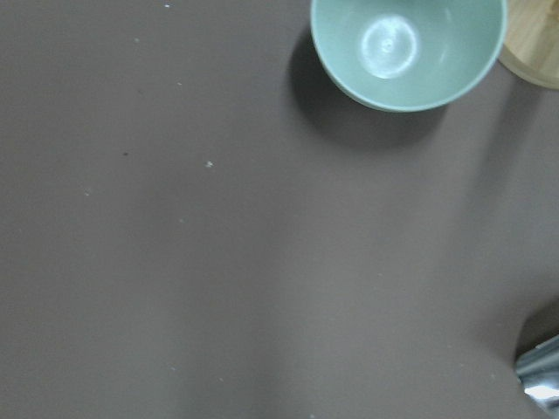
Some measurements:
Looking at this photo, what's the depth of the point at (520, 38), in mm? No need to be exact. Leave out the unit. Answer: 322
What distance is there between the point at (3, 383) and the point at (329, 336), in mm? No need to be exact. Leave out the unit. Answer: 283
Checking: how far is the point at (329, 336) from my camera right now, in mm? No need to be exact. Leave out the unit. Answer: 337
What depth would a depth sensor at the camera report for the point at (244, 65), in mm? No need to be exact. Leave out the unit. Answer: 336
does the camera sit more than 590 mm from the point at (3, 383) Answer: nope
